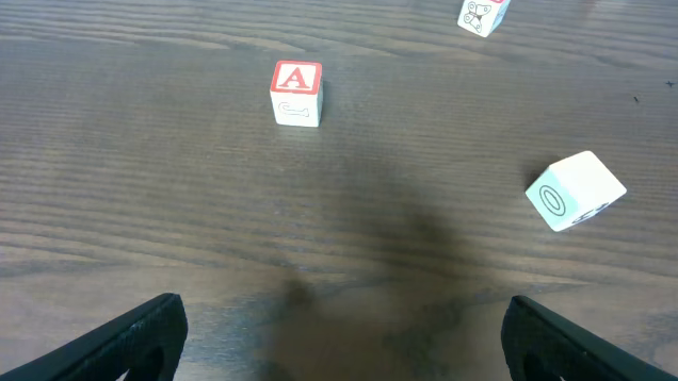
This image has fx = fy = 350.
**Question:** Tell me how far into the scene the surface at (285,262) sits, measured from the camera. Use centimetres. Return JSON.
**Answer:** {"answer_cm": 19.1}

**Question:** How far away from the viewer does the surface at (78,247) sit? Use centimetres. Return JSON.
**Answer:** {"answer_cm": 19.3}

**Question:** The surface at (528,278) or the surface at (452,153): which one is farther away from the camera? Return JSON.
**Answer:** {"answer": "surface at (452,153)"}

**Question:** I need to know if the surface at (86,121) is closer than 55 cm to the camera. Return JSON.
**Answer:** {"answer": true}

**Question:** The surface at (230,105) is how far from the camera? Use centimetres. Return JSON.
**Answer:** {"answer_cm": 24.8}

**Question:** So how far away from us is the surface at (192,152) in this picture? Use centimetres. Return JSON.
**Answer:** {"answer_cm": 22.7}

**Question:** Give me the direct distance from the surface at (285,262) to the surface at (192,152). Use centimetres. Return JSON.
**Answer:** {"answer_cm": 9.9}

